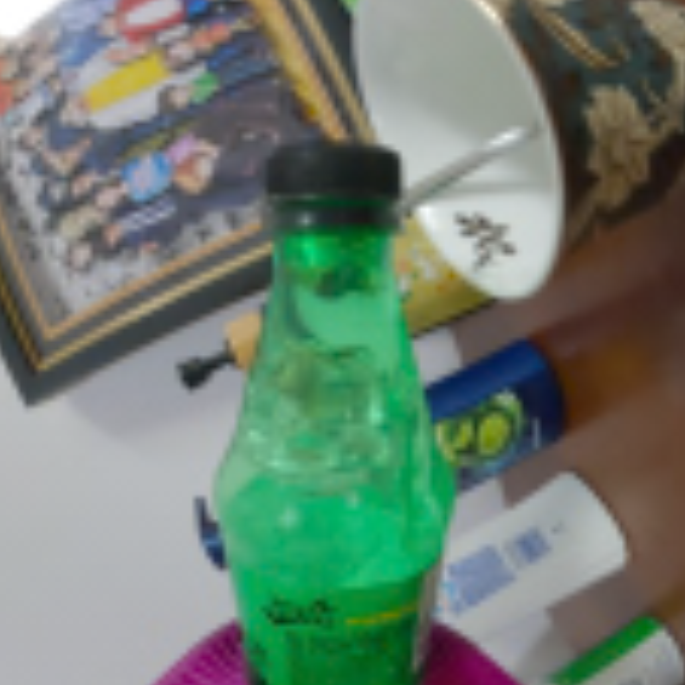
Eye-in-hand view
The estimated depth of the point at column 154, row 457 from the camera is 45 cm.
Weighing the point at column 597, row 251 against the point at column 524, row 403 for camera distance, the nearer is the point at column 597, row 251.
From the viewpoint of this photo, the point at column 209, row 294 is 36 cm away.
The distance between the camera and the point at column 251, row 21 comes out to 34 cm.
